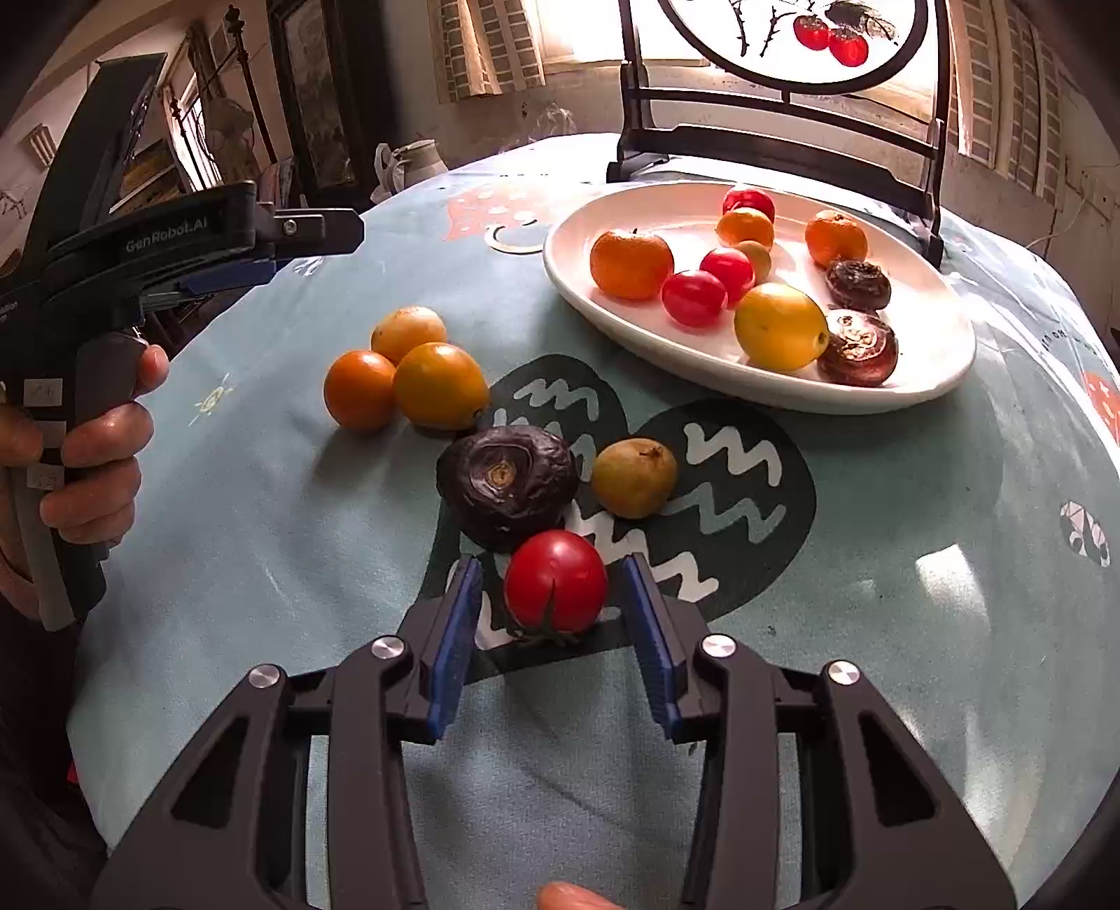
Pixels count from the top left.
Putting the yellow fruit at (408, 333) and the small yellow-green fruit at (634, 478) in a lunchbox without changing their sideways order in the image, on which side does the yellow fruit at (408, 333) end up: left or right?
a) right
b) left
b
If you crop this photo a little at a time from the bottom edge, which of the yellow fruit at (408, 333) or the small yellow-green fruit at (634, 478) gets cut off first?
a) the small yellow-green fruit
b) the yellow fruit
a
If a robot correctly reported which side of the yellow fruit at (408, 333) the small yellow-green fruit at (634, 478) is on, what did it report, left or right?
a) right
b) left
a
